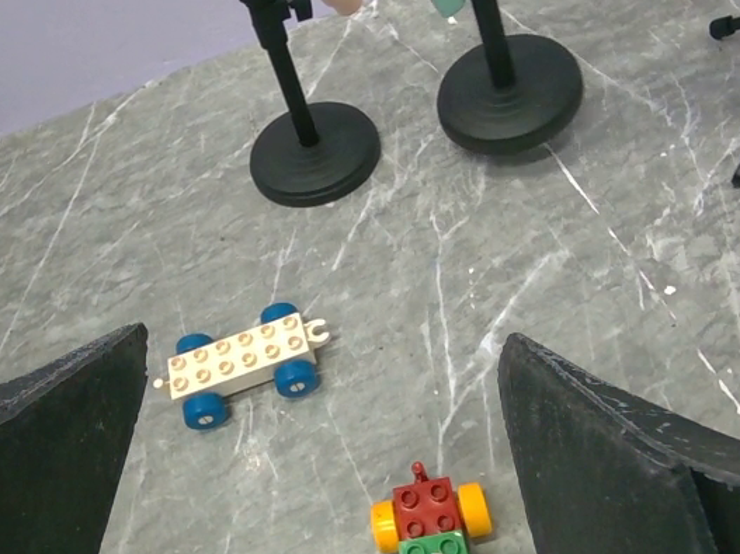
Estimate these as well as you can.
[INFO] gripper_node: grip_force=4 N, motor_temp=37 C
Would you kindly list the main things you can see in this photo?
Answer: Two toy vehicles, black stands, gripper fingers, grey marbled floor
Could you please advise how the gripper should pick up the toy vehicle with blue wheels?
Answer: Grip across its narrow body
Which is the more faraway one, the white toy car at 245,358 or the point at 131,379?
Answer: white toy car at 245,358
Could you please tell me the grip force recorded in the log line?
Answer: 4 N
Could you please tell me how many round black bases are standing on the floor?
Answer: There are two round black bases.
